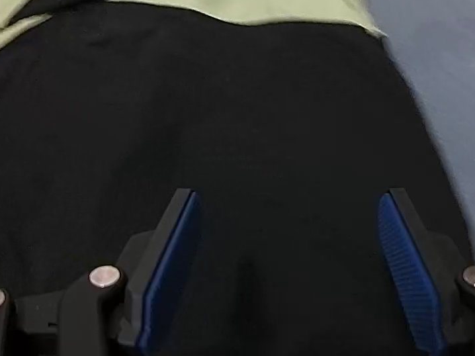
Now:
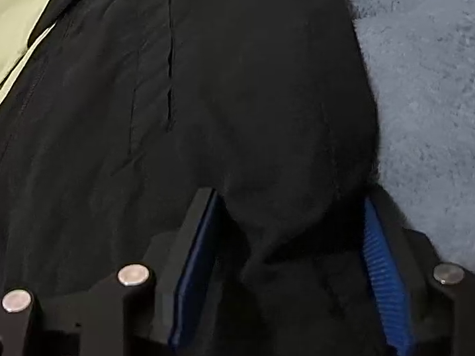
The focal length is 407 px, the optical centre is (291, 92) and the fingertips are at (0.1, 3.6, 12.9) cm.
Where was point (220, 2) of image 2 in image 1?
[312, 102]
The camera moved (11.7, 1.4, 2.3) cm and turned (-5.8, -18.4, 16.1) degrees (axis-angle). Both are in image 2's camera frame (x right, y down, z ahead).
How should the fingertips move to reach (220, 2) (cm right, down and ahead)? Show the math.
In image 1: (312, 102)
Lens distortion: small
With the camera's turn undone = (312, 102) rotated by (5.8, 18.4, -16.1) degrees = (445, 34)
Parallax in x = 445 − 220 = 225 px
Pixels from centre = 445 − 291 = 154 px
Depth = (focal length × move right − pixels from centre × move ahead) ÷ parallax = (407 × 11.7 − 154 × 2.3) ÷ 225 = (4761.9 − 354.2) ÷ 225 = 4407.7 ÷ 225 = 19.6 cm
Right of the camera ≈ -3.5 cm
Down from the camera ≈ -4.5 cm
From the fingertips = (right, down, depth) − fingertips = (-3.5, -4.5, 19.6) − (0.1, 3.6, 12.9) = (-3.6, -8.1, 6.7) cm
Would closing now pinch that exact spot? no
